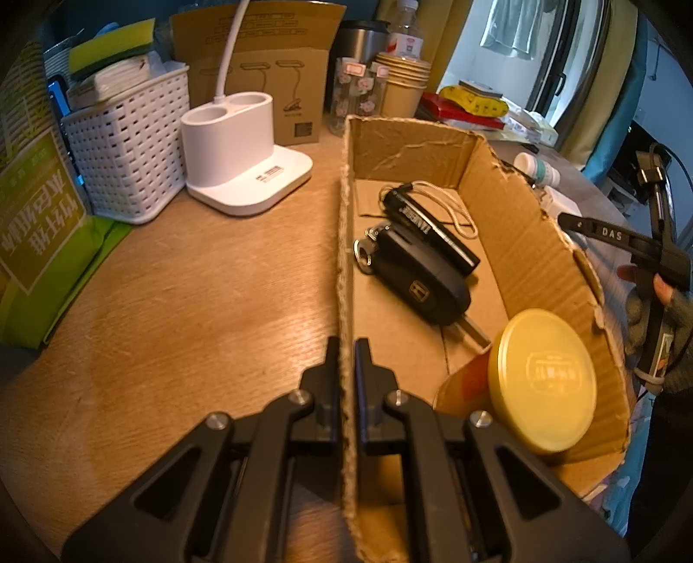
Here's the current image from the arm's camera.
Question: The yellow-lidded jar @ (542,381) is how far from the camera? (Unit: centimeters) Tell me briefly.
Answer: Around 6.7 cm.

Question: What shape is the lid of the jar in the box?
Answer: The jar's lid is round.

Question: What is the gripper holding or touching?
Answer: Its jaws are on either side of the cardboard box's near wall.

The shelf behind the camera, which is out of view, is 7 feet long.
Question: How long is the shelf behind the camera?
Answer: The shelf behind the camera is 7 feet long.

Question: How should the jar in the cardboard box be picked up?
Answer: Grip it firmly around its sides.

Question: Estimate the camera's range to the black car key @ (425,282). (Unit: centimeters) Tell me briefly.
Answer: 13.7 cm or so.

